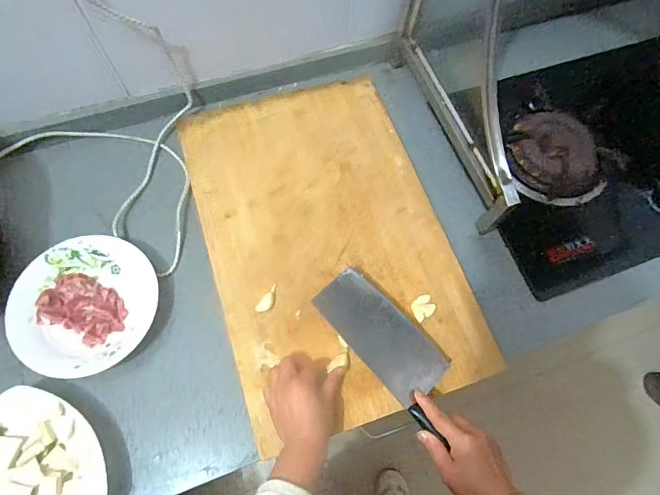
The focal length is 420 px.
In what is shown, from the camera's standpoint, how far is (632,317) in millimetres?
1426

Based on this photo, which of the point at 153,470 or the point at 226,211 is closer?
the point at 153,470

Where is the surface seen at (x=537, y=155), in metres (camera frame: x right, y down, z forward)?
(0.349, -0.154, 0.700)

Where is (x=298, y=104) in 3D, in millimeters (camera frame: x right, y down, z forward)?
(-54, -247, 720)

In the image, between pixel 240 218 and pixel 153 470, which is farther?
pixel 240 218

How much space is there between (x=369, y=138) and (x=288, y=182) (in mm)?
160

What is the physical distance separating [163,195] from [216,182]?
0.308ft

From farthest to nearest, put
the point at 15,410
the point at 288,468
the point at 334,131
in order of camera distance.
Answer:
the point at 334,131 → the point at 15,410 → the point at 288,468

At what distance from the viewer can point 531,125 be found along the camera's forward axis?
70.2 cm

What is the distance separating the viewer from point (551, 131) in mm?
693

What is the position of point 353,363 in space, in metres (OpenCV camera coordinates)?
(0.032, 0.161, 0.578)

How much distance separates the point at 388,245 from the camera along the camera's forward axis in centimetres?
64.0

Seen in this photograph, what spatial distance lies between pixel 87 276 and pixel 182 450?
286 mm

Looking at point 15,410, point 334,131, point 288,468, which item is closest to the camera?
point 288,468

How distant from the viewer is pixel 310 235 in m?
0.646

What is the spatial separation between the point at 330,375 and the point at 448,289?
219mm

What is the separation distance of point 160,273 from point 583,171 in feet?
2.274

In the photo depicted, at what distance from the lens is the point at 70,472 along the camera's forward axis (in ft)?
1.670

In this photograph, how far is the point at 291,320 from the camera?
59.7 cm

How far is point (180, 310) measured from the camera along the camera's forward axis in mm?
623

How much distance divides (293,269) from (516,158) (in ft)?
1.386

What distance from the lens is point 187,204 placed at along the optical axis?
2.172 ft

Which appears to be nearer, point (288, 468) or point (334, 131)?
point (288, 468)
